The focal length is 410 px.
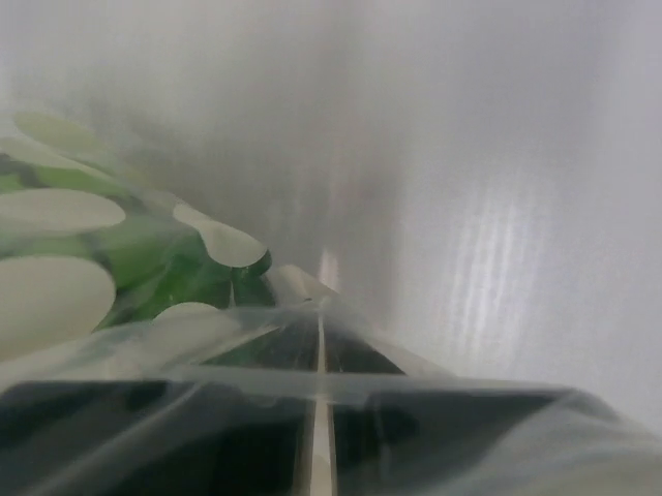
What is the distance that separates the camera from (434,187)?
0.543 ft

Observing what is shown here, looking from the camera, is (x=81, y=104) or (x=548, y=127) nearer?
(x=548, y=127)

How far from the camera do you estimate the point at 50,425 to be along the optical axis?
32 millimetres

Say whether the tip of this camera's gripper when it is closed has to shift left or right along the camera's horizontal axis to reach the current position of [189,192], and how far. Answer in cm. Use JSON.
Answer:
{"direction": "left", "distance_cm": 6.0}

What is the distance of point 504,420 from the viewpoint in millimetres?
32

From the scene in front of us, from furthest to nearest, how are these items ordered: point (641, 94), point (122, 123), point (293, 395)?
point (122, 123) > point (641, 94) > point (293, 395)

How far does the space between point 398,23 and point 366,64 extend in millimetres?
19

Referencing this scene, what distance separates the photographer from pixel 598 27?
0.145 meters

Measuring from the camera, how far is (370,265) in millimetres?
176

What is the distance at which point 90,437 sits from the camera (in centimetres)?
3.1

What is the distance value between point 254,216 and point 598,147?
0.141m

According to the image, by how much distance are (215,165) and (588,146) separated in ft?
0.498

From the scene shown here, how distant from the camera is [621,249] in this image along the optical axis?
15.8cm

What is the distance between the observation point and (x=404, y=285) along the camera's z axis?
175 mm

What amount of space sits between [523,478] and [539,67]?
0.531ft

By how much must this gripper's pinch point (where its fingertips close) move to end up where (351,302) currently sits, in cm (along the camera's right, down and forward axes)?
(1.3, 0.2, 2.9)

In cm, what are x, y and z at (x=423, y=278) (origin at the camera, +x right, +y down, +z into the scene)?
(4.0, 1.2, 17.3)

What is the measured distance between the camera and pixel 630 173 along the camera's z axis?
153 millimetres

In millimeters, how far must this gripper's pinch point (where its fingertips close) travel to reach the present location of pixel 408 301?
46

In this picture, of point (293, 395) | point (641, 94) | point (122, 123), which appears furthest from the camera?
point (122, 123)

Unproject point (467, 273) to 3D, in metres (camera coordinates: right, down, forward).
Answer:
(0.057, 0.009, 0.170)

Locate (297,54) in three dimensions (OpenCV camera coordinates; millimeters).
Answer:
(-14, -80, 164)

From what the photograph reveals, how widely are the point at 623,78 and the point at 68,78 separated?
0.754ft

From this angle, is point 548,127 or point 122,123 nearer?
point 548,127

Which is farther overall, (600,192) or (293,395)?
(600,192)

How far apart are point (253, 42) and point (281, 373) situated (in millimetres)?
141

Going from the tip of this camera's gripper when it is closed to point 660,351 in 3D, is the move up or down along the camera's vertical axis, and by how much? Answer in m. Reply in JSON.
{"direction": "down", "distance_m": 0.021}
